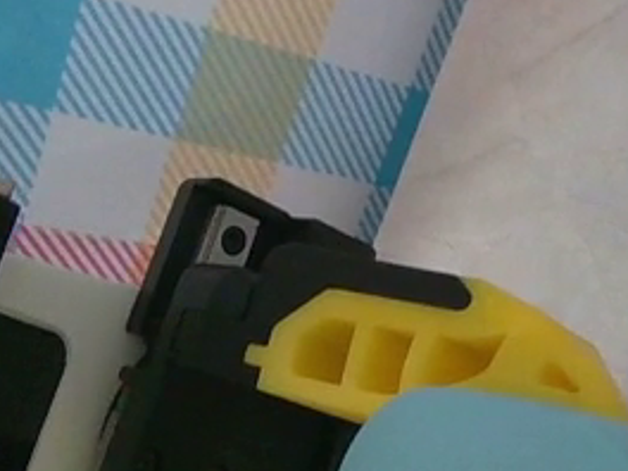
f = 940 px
1. If I'm looking through this camera, how far away is the point at <603, 155>? Report lengths in centimeters.
52.0 centimetres
2. How much distance separates the camera from the point at <384, 91>? Report lengths in centimeters.
75.5 centimetres
3. Find the distance between the point at <622, 403> and the camera. Report lengths in centimeters.
13.2 centimetres
4. how far is it the point at <450, 148> to the point at <467, 374>
Report lengths in centimeters.
53.2 centimetres
5. Quick one: depth of the point at <374, 284>? Report lengths in centimeters.
15.4 centimetres
6. What depth would a depth sensor at the camera report for the point at <467, 374>? Report lengths in centimeters.
14.6 centimetres
